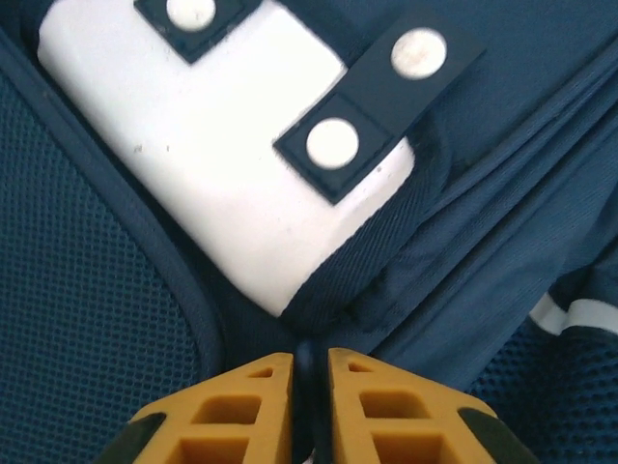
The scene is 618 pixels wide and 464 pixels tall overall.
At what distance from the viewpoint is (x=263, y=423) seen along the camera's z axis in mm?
61

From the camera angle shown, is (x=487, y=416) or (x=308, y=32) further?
(x=308, y=32)

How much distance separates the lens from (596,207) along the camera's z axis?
11.3cm

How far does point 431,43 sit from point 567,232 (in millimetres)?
68

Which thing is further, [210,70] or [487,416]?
[210,70]

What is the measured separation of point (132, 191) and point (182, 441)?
7.6cm

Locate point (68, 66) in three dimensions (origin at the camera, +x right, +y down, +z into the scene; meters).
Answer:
(-0.074, -0.051, 0.116)

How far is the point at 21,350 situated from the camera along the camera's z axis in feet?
0.362

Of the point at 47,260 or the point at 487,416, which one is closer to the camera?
the point at 487,416

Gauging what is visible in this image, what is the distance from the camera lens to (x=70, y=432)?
0.348ft

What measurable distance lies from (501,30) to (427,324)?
0.303ft

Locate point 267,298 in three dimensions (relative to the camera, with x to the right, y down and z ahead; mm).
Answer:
(-11, 19, 110)

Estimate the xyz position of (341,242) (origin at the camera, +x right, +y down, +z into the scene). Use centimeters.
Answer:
(1.0, 0.3, 10.4)

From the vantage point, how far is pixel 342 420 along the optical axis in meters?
0.062

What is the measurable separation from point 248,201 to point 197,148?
2.2 centimetres

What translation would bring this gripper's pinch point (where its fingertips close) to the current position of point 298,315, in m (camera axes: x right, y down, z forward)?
(-0.004, -0.011, 0.015)

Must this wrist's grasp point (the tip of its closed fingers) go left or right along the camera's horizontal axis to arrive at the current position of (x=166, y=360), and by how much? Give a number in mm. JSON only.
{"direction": "left", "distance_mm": 42}

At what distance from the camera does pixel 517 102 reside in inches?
4.46

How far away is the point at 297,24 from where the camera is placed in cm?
11.0

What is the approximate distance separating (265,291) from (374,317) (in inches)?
1.26

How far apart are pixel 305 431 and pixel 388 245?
50 millimetres

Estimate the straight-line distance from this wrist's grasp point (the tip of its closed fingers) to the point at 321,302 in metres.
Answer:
0.020

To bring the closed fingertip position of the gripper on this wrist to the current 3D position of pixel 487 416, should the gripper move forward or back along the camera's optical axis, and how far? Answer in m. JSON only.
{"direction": "back", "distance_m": 0.032}

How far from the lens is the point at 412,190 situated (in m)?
0.104

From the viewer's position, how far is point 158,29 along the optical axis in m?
0.112
